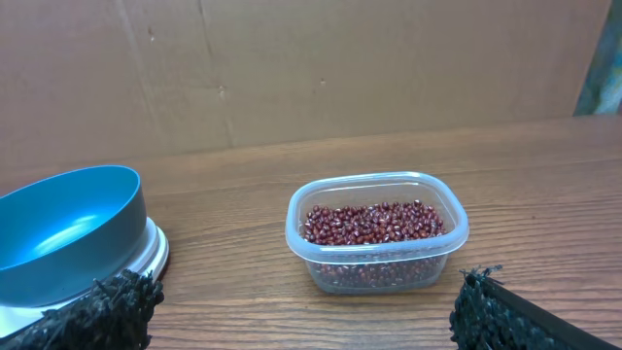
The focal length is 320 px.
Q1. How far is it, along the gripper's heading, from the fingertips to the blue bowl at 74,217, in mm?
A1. 242mm.

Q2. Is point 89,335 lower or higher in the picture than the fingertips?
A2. Lower.

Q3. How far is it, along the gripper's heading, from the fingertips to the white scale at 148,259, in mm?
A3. 190mm.

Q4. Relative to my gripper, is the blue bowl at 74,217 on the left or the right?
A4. Left.

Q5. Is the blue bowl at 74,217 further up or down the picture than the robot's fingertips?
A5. Up.

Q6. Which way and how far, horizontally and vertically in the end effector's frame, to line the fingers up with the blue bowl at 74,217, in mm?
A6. Left 279mm and down 130mm.

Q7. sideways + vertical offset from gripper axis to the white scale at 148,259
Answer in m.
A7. Left 0.170m and down 0.148m.

